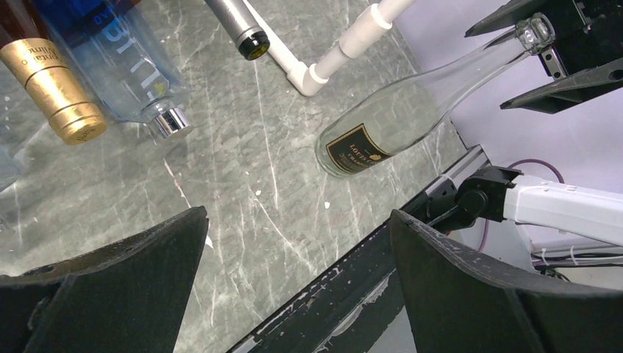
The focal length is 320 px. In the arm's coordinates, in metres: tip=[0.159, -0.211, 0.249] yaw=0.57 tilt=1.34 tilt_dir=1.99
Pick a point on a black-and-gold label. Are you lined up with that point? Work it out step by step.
Black-and-gold label: pixel (355, 154)
Going straight down, the gripper lands at: (182, 269)
Offset right in the image ~ 0.173 m
Offset up in the image ~ 0.150 m
Image right, in the arm's axes = (cos(yaw), sin(yaw)) = (cos(0.57), sin(0.57)) = (0.842, 0.540)
Image up, in the arm's axes = (-sin(yaw), cos(yaw)) = (-0.540, 0.842)
Move = offset right * image right + offset up * image up = 0.173 * (0.842, 0.540) + 0.150 * (-0.540, 0.842) = (0.065, 0.220) m
Goal = tip + move = (0.159, -0.211) + (0.065, 0.220) = (0.224, 0.009) m
Length of the move = sqrt(0.065**2 + 0.220**2) = 0.229 m
Lined up (within 0.02 m)? 0.229 >= 0.02, so no
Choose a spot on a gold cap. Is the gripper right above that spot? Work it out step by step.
Gold cap: pixel (31, 58)
Going straight down, the gripper lands at: (182, 269)
Offset right in the image ~ -0.137 m
Offset up in the image ~ 0.097 m
Image right, in the arm's axes = (cos(yaw), sin(yaw)) = (cos(0.57), sin(0.57)) = (0.842, 0.540)
Image up, in the arm's axes = (-sin(yaw), cos(yaw)) = (-0.540, 0.842)
Move = offset right * image right + offset up * image up = -0.137 * (0.842, 0.540) + 0.097 * (-0.540, 0.842) = (-0.168, 0.008) m
Goal = tip + move = (0.159, -0.211) + (-0.168, 0.008) = (-0.009, -0.203) m
Length of the move = sqrt((-0.168)**2 + 0.008**2) = 0.168 m
Lined up (within 0.02 m)? 0.168 >= 0.02, so no
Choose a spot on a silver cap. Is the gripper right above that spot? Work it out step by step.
Silver cap: pixel (172, 124)
Going straight down, the gripper lands at: (182, 269)
Offset right in the image ~ -0.047 m
Offset up in the image ~ 0.117 m
Image right, in the arm's axes = (cos(yaw), sin(yaw)) = (cos(0.57), sin(0.57)) = (0.842, 0.540)
Image up, in the arm's axes = (-sin(yaw), cos(yaw)) = (-0.540, 0.842)
Move = offset right * image right + offset up * image up = -0.047 * (0.842, 0.540) + 0.117 * (-0.540, 0.842) = (-0.103, 0.073) m
Goal = tip + move = (0.159, -0.211) + (-0.103, 0.073) = (0.056, -0.138) m
Length of the move = sqrt((-0.103)**2 + 0.073**2) = 0.126 m
Lined up (within 0.02 m)? 0.126 >= 0.02, so no
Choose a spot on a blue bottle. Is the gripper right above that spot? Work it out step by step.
Blue bottle: pixel (100, 29)
Going straight down, the gripper lands at: (182, 269)
Offset right in the image ~ -0.127 m
Offset up in the image ~ 0.215 m
Image right, in the arm's axes = (cos(yaw), sin(yaw)) = (cos(0.57), sin(0.57)) = (0.842, 0.540)
Image up, in the arm's axes = (-sin(yaw), cos(yaw)) = (-0.540, 0.842)
Move = offset right * image right + offset up * image up = -0.127 * (0.842, 0.540) + 0.215 * (-0.540, 0.842) = (-0.223, 0.112) m
Goal = tip + move = (0.159, -0.211) + (-0.223, 0.112) = (-0.064, -0.099) m
Length of the move = sqrt((-0.223)**2 + 0.112**2) = 0.250 m
Lined up (within 0.02 m)? 0.250 >= 0.02, so no
